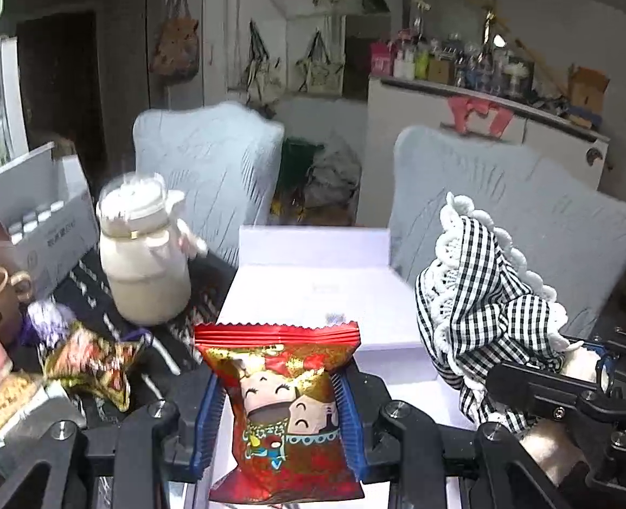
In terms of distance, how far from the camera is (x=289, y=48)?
192.0 cm

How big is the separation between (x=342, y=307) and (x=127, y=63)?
3.257 m

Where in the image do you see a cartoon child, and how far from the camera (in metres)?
(283, 405), 0.086 metres

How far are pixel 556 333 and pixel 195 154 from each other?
60.6 centimetres

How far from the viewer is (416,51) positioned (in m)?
1.351

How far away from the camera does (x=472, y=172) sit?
1.591ft

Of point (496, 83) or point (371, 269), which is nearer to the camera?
point (371, 269)

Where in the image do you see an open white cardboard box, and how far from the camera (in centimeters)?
(320, 294), 37.4 centimeters

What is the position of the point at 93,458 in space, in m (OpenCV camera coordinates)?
(-0.051, 0.049, 0.055)

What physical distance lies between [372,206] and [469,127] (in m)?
0.689

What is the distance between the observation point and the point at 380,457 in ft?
0.215

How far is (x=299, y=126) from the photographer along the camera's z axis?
2187 mm

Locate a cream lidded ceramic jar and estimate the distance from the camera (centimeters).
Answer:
(144, 261), 29.7 centimeters

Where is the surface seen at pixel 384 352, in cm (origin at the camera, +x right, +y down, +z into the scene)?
(6.3, 8.5, 27.8)

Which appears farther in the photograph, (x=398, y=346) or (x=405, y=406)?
(x=398, y=346)

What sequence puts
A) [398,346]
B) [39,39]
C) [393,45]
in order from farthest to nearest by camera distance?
[39,39] → [393,45] → [398,346]

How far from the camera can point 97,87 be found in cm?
264.5

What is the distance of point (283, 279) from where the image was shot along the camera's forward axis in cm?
41.9

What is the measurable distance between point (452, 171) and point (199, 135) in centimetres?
45.4

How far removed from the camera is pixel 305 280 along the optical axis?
42.2 centimetres
